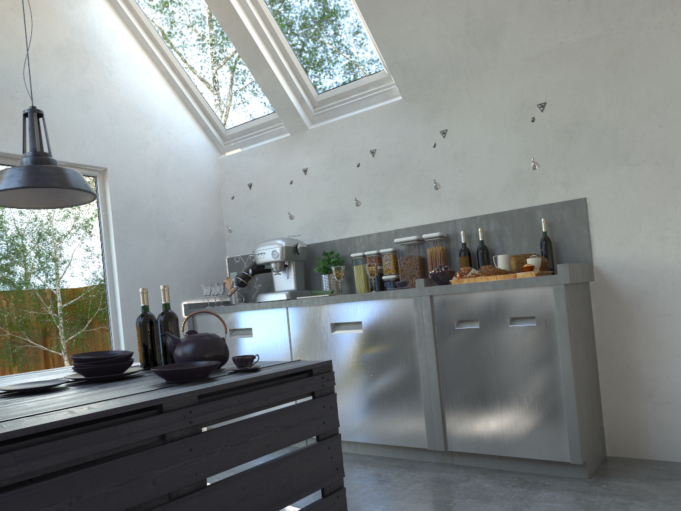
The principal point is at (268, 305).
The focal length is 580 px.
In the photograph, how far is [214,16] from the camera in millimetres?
4258

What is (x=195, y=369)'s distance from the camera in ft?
5.98

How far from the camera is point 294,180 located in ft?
15.2

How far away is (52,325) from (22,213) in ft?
2.48

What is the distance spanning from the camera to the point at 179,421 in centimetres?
158

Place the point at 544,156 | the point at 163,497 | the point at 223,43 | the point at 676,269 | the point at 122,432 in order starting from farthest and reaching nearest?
the point at 223,43 > the point at 544,156 > the point at 676,269 > the point at 163,497 > the point at 122,432

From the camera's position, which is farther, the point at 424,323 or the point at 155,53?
the point at 155,53

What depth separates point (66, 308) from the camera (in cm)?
399

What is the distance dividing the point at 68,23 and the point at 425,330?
3.21 metres

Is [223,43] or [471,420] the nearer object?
[471,420]

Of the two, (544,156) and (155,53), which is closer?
(544,156)

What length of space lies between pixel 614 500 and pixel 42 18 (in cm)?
438

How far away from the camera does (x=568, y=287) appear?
116 inches

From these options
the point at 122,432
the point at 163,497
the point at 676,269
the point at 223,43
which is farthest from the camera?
the point at 223,43

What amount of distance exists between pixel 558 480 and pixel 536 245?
1358 millimetres

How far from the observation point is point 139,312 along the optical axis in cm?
437

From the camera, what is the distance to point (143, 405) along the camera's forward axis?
4.95 ft

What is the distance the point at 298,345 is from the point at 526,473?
1591mm

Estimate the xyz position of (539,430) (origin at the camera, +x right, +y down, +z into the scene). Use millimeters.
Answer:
(1404, 650, 3028)

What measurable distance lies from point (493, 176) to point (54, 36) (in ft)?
10.1

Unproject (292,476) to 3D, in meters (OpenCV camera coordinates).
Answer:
(0.07, 0.57, 1.93)

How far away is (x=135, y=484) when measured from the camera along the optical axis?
57.5 inches

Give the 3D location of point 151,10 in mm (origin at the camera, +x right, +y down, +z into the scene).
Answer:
(-864, -2236, 4423)
